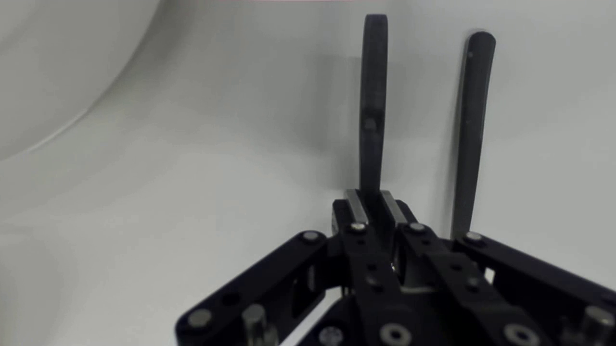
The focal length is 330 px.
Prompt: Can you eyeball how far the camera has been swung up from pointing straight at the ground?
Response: 13°

